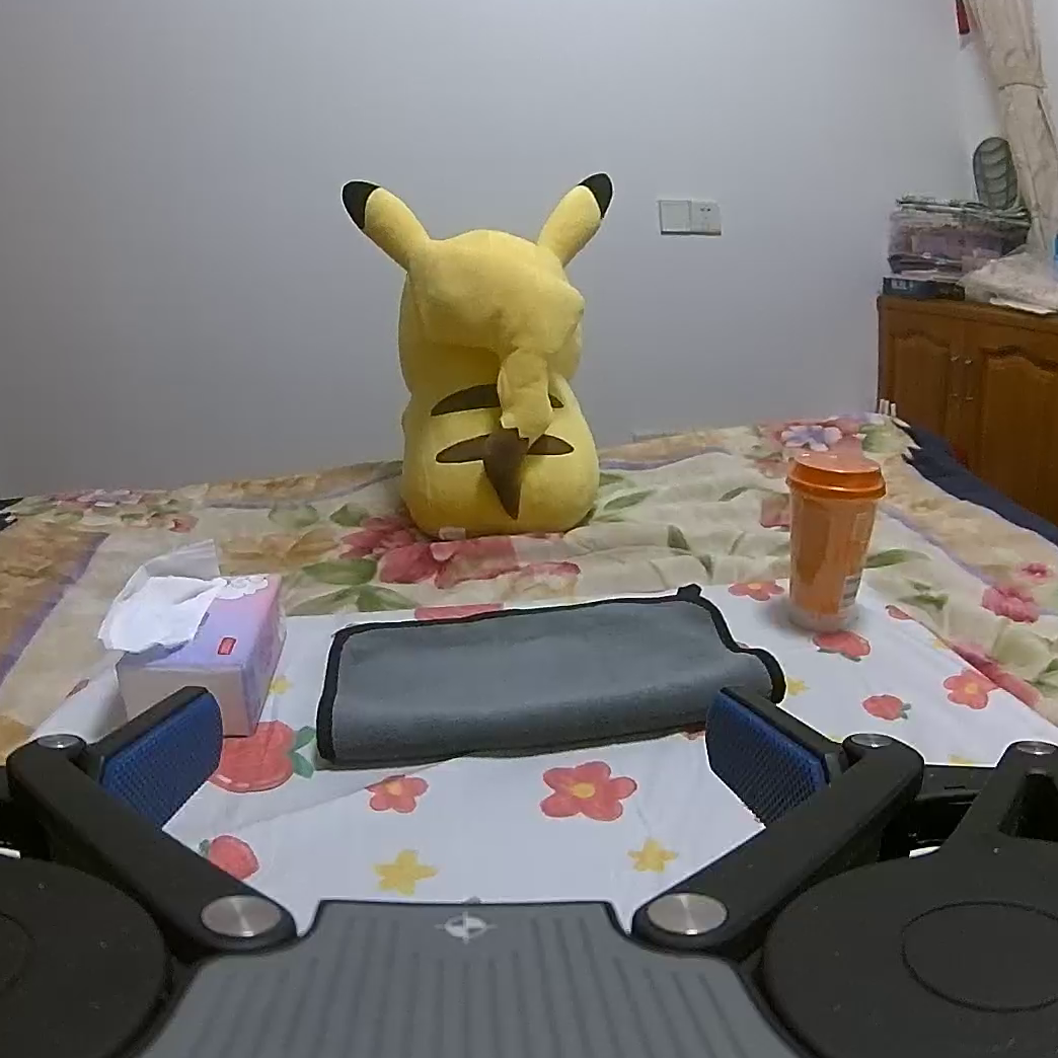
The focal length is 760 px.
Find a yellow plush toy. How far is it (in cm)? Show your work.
Location: (499, 442)
Edges: (478, 230), (488, 533)
Apparent size = sqrt((488 - 478)^2 + (533 - 230)^2) = 303 px
Real size ≈ 34.6 cm
Distance = focal length * real size / apparent size = 760 * 34.6 / 303 = 86.8 cm
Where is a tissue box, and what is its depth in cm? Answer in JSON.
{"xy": [234, 652], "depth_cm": 46.1}
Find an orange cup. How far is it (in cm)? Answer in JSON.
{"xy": [836, 492], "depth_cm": 51.9}
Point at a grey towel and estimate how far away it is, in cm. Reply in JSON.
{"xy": [605, 670], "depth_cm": 50.2}
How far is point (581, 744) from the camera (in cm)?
44.5
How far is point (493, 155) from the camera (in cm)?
167.3
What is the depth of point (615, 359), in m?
1.857
